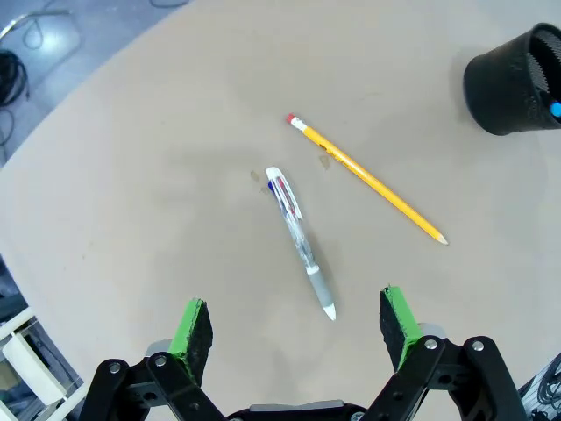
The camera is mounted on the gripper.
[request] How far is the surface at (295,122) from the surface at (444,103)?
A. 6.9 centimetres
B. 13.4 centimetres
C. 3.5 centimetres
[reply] B
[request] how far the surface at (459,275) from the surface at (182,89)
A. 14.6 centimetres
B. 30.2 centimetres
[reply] B
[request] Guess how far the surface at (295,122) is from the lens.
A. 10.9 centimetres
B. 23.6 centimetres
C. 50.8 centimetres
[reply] B
